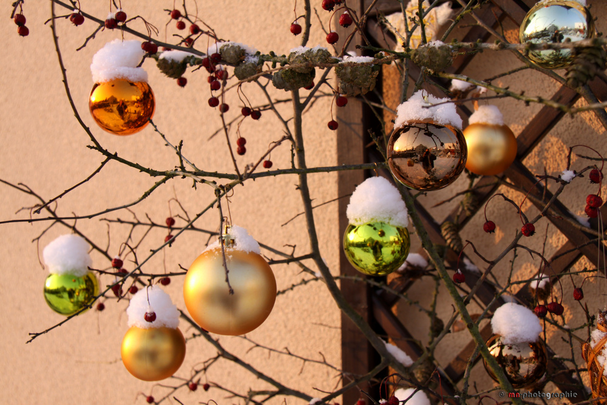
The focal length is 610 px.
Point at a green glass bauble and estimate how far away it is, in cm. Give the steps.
Location: (376, 247)
Endpoints: (343, 246), (408, 248)
Apparent span = √((408 − 343)² + (248 − 246)²) = 65 px
Physical span ≈ 6.2 cm
Depth = focal length × physical span / apparent span = 610 × 6.2 / 65 = 58.2 cm
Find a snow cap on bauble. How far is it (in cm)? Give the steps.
Location: (427, 111)
Endpoints: (396, 110), (459, 115)
Apparent span = √((459 − 396)² + (115 − 110)²) = 63 px
Physical span ≈ 5.3 cm
Depth = focal length × physical span / apparent span = 610 × 5.3 / 63 = 51.3 cm
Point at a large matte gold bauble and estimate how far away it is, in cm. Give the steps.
Location: (218, 296)
Endpoints: (183, 291), (275, 291)
Apparent span = 275 − 183 = 92 px
Physical span ≈ 7.7 cm
Depth = focal length × physical span / apparent span = 610 × 7.7 / 92 = 51.1 cm
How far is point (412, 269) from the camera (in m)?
0.771
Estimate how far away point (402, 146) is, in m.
0.498
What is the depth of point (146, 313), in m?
0.634
